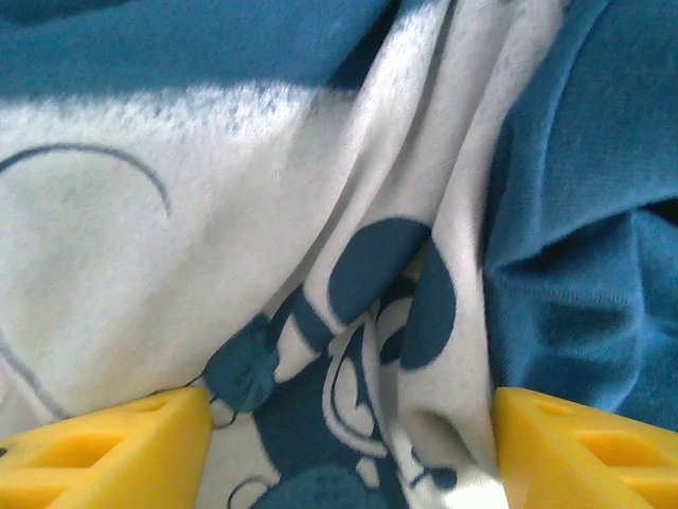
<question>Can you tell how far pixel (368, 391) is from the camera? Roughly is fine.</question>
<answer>0.10 metres</answer>
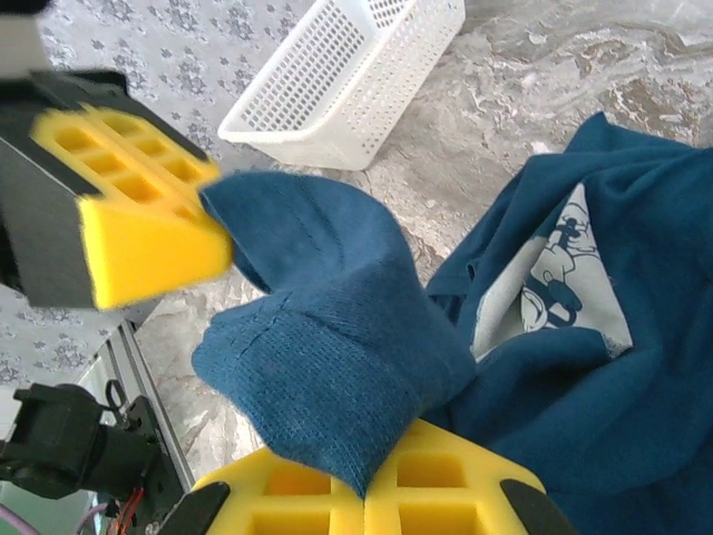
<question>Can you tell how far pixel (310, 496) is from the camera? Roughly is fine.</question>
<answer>0.06 metres</answer>
